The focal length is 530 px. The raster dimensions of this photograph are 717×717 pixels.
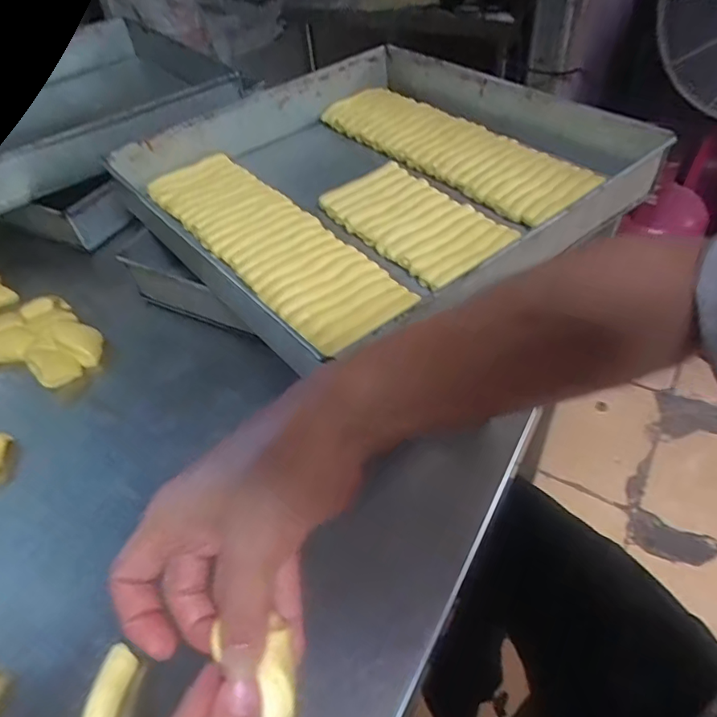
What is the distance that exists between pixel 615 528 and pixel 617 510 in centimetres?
4.2

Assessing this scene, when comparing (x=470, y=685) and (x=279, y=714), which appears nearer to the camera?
(x=279, y=714)

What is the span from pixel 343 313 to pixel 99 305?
323 millimetres

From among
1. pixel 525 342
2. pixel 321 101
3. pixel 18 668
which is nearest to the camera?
pixel 525 342

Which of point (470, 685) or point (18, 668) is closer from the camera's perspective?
point (18, 668)

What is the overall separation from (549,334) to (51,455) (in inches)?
16.66

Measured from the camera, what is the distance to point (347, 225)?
1.724 ft

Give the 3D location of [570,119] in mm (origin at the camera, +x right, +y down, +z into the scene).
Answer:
(222, -251, 559)

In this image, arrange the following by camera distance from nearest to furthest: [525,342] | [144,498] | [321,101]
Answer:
[525,342] → [144,498] → [321,101]

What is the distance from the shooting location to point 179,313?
1.853 feet

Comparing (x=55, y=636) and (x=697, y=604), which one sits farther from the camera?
(x=697, y=604)

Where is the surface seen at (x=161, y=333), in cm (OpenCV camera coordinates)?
(-20.6, -2.6, 55.8)

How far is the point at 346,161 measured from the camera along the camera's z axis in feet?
2.103

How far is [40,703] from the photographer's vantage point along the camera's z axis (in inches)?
13.30

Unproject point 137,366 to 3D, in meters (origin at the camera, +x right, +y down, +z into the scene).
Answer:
(-0.221, 0.008, 0.533)

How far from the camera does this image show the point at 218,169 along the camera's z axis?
60.5 centimetres

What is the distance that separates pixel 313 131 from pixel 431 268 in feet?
1.059

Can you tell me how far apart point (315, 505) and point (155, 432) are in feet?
0.952

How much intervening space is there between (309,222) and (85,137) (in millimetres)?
318

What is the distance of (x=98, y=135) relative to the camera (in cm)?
63.1

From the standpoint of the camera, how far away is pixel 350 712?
0.316 m

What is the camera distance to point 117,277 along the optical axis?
24.76 inches

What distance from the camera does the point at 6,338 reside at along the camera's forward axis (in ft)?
1.799
